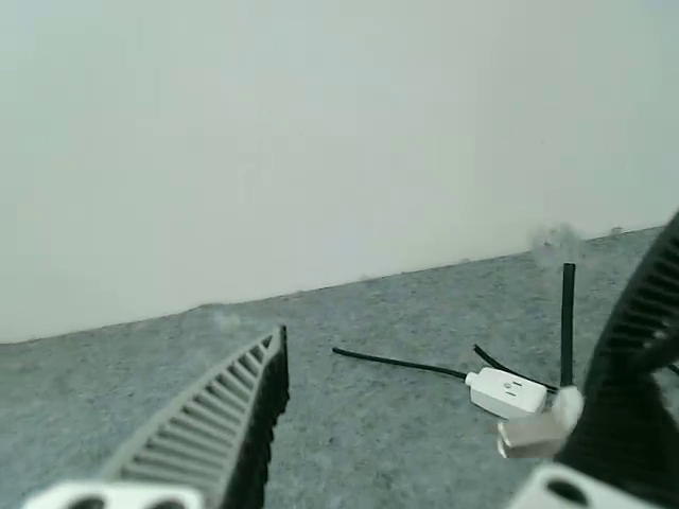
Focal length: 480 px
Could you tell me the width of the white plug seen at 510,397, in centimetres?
3.3 cm
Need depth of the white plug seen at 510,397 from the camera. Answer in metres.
0.354 m
